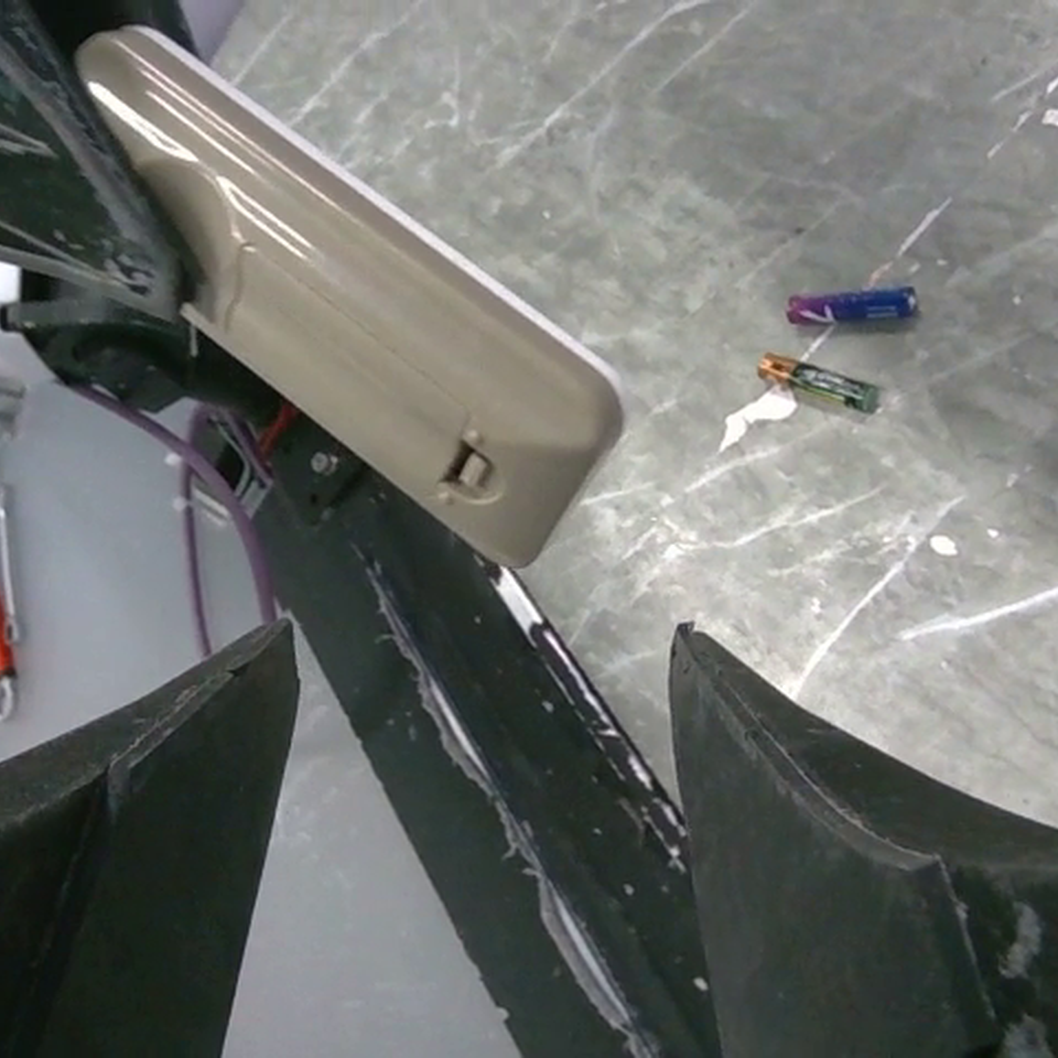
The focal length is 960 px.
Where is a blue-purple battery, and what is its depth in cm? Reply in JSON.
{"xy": [891, 303], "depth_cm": 32.2}
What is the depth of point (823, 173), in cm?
35.4
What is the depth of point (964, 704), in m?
0.297
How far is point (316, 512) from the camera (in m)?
0.499
